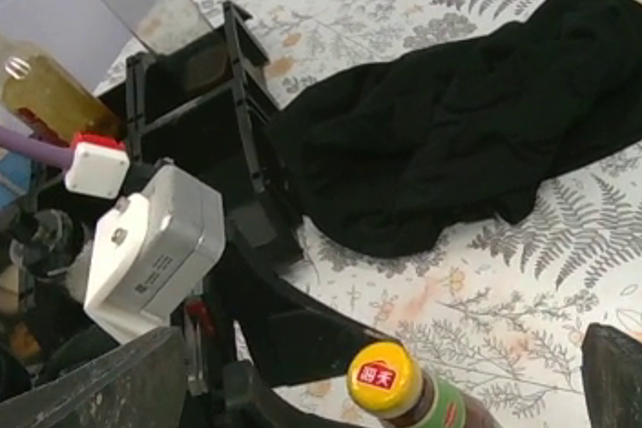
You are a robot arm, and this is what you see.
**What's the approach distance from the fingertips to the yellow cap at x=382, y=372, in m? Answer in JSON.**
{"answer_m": 0.084}

